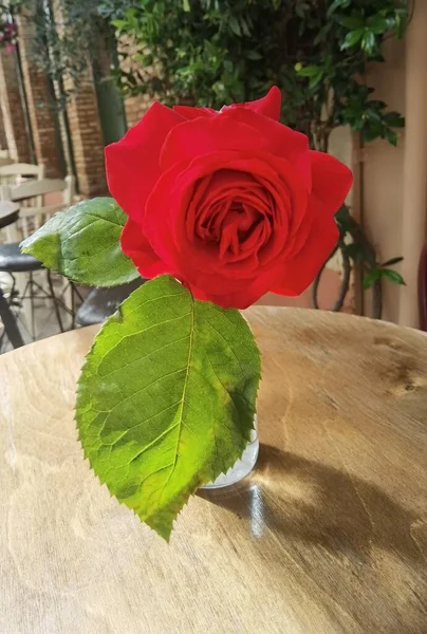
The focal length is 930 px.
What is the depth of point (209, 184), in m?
0.341
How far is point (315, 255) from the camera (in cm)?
35.5
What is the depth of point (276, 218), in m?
0.343
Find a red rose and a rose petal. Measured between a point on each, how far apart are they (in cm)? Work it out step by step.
Red rose: pixel (226, 200), depth ≈ 34.0 cm
Rose petal: pixel (138, 160), depth ≈ 35.3 cm
Offset in the image plane ≈ 3.7 cm
Depth offset = 35.3 - 34.0 = 1.3 cm
Distance = sqrt(offset in the image plane^2 + depth offset^2) = sqrt(3.7^2 + 1.3^2) = 3.9 cm
